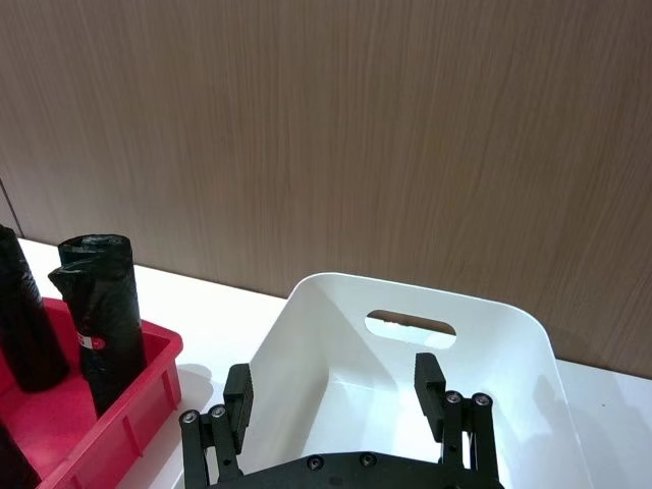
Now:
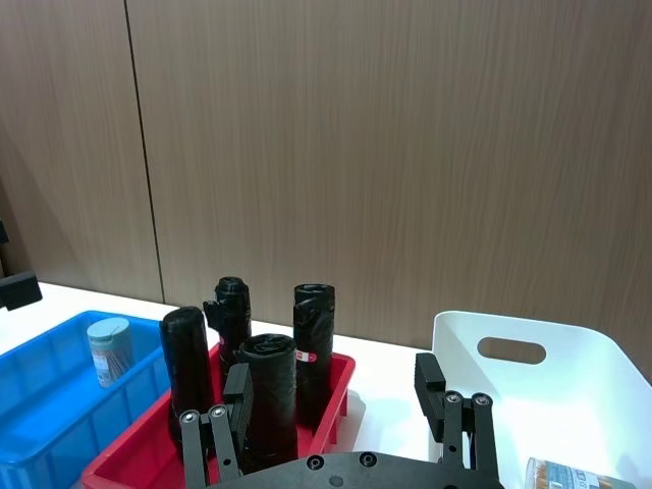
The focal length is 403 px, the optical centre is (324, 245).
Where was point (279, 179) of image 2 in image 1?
[114, 69]
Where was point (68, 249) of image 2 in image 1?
out of view
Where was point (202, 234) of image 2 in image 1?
[40, 148]
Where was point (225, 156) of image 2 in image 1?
[36, 31]
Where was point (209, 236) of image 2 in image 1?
[49, 151]
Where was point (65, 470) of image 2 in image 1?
out of view
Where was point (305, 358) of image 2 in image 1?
[87, 343]
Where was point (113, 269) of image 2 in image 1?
out of view
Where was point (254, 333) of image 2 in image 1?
hidden
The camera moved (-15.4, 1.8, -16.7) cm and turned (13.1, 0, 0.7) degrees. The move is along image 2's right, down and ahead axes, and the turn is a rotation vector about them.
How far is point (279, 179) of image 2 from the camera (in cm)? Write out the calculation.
Same point in image 1: (114, 69)
Lens distortion: small
With the camera's turn undone = (114, 69) rotated by (-13.1, 0, -0.7) degrees = (127, 173)
Shift in x = 127 - 279 = -152 px
Pixels from centre = 127 - 324 = -197 px
Depth = (focal length * move right - pixels from centre * move ahead) / shift = (403 * (-15.4) - (-197) * (-16.7)) / (-152) = (-6206.2 - 3289.9) / (-152) = -9496.1 / (-152) = 62.5 cm
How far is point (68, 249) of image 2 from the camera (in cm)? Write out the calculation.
Same point in image 1: out of view, so can't triangulate
Depth by eye ≈ 79.1 cm
